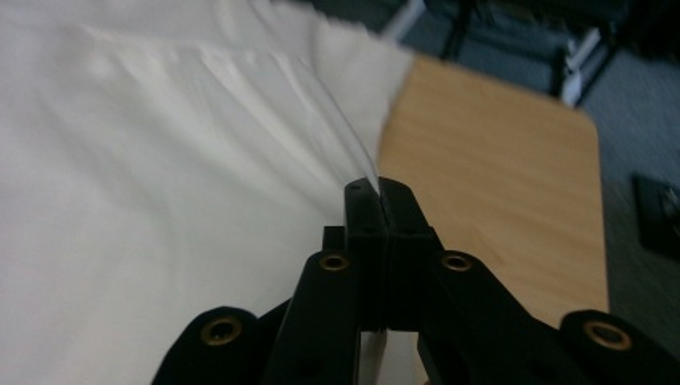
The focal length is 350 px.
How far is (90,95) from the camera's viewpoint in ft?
0.838

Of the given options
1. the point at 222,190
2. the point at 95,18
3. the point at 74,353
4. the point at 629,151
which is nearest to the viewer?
the point at 74,353

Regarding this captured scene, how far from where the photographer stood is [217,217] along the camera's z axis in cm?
20.8

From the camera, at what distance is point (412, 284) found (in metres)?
0.076

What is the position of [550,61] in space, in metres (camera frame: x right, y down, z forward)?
(0.928, -0.572, 1.519)

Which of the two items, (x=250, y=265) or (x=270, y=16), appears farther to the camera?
(x=270, y=16)

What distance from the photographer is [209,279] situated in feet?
0.605

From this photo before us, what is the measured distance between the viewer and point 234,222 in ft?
0.681

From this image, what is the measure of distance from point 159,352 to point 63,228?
0.302 ft

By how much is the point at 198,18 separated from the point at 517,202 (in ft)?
1.068

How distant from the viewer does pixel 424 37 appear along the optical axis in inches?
61.02

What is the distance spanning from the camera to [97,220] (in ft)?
0.642

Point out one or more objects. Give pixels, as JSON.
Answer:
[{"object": "white cloth", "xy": [353, 151]}]

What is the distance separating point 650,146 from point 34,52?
5.618 ft

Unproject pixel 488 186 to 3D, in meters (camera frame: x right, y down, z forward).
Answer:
(0.106, -0.004, 0.247)

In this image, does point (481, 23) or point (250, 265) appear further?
point (481, 23)

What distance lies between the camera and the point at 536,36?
1.632 metres

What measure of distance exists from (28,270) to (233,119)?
0.143 metres
